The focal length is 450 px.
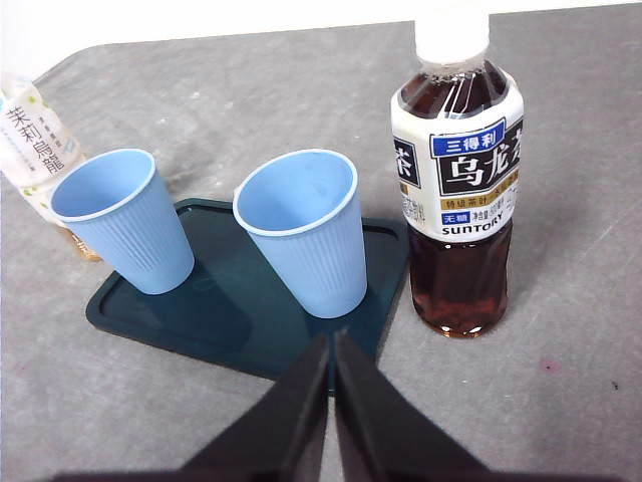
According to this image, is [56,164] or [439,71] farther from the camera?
[56,164]

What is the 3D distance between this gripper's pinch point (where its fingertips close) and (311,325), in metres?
0.222

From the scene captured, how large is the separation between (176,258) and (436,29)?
0.282 meters

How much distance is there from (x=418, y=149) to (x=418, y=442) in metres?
0.160

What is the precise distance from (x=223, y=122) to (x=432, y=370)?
0.428 metres

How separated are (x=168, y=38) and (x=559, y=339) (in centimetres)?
82.8

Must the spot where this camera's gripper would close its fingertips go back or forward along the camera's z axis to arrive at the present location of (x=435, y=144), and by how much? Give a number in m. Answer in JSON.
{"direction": "forward", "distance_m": 0.079}

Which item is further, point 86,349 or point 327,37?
point 327,37

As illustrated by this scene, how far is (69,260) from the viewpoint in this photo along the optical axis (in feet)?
1.533

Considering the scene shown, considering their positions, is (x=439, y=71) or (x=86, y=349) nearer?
(x=439, y=71)

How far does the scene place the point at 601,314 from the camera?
302 millimetres

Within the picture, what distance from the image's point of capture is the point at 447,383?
0.294m

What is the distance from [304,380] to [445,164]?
0.144 m

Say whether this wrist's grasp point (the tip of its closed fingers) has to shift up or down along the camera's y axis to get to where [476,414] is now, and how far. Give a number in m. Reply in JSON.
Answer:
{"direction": "down", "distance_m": 0.077}

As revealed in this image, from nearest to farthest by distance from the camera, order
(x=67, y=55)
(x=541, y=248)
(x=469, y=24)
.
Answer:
(x=469, y=24) < (x=541, y=248) < (x=67, y=55)

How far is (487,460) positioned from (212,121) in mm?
504

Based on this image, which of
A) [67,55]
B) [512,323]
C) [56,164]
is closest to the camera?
[512,323]

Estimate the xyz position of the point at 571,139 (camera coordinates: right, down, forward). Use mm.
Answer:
(225, -94, 423)

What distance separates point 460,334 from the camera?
0.310 meters

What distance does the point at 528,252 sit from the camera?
34.9 cm

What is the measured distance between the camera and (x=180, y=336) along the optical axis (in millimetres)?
362

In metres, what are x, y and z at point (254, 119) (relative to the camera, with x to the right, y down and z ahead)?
(-0.095, -0.152, 0.576)

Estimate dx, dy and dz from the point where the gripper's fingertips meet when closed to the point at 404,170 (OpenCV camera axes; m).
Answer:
(0.038, -0.065, 0.108)

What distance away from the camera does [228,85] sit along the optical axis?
0.658 meters

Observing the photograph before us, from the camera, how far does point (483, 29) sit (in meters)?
0.191

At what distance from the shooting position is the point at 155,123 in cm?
62.9

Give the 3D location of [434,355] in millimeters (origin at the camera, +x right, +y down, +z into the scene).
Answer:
(72, 79, 309)
